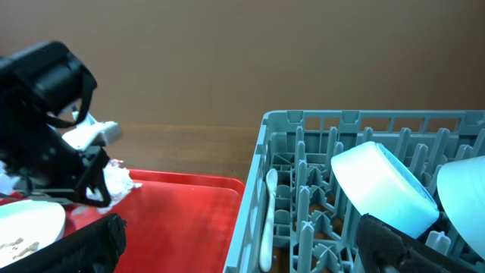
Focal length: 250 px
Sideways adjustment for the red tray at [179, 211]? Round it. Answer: 10 cm left
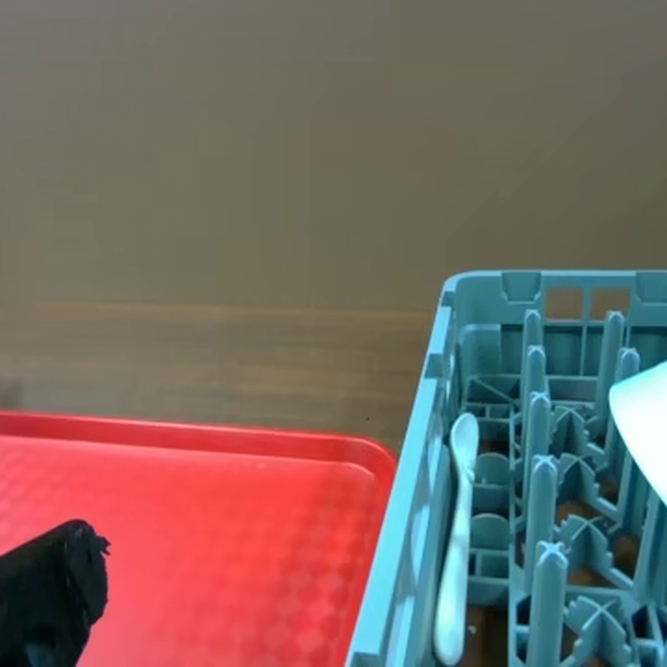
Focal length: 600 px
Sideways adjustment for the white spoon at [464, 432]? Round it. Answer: 5 cm right
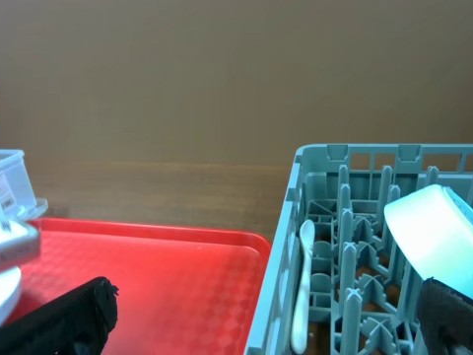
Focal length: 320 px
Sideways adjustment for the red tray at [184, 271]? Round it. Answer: 10 cm left
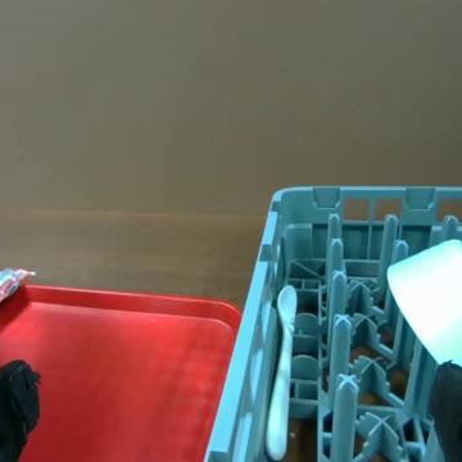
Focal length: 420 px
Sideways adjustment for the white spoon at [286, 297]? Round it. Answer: 5 cm right
